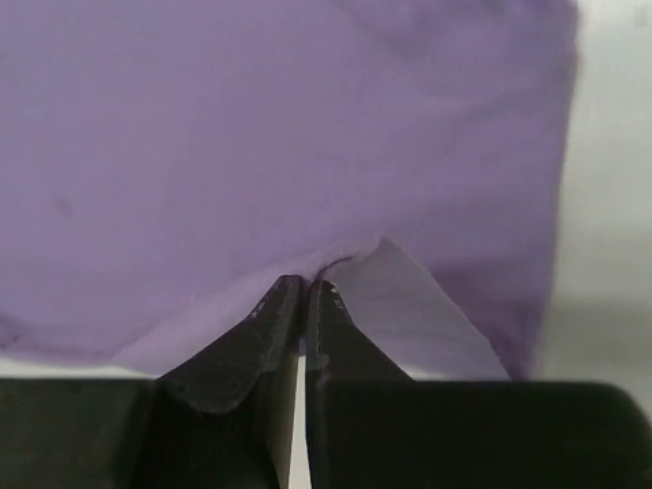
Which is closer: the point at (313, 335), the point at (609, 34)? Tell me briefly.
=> The point at (313, 335) is nearer the lens.
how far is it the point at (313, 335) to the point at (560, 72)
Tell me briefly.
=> About 6.5 inches apart.
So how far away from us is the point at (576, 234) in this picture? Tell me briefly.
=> It's roughly 8.7 inches from the lens.
